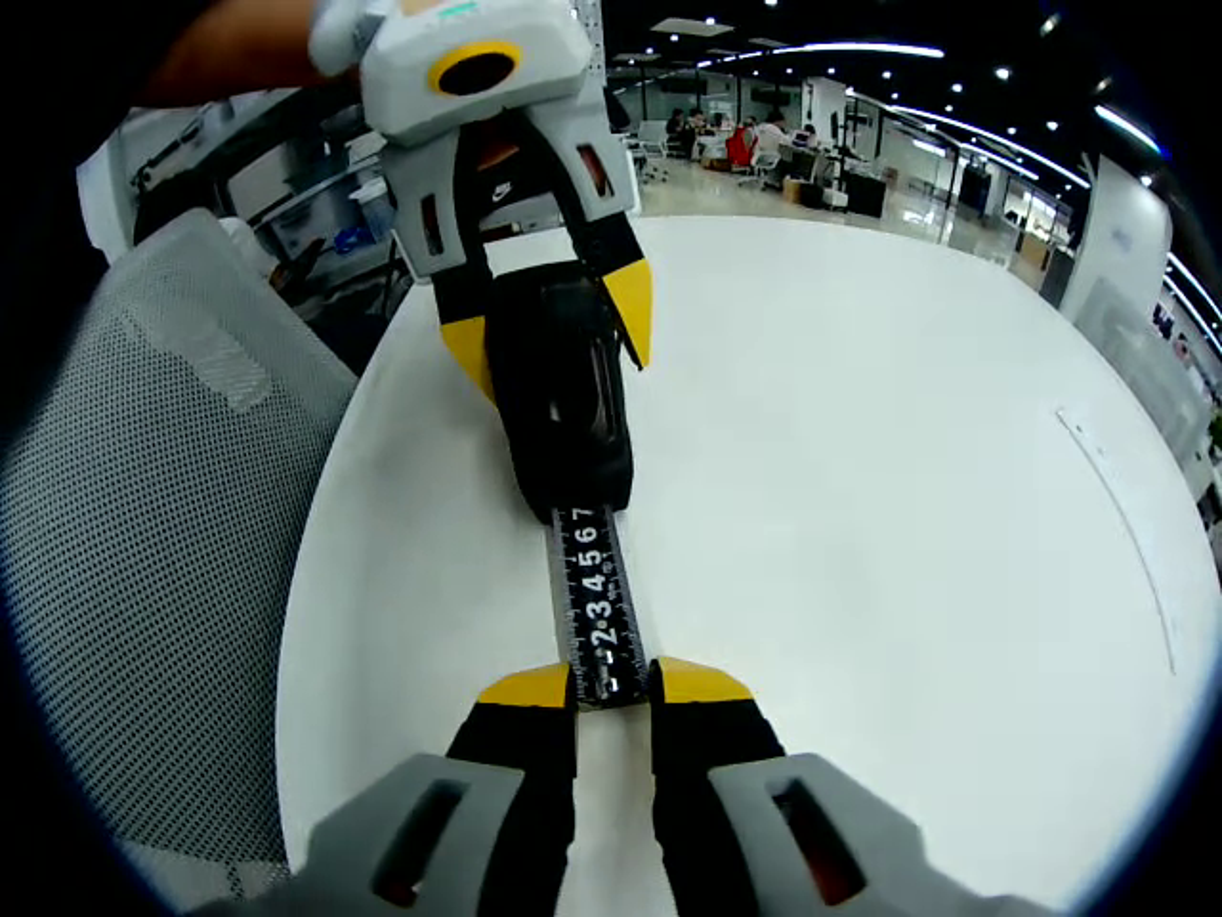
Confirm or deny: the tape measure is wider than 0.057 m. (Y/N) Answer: N
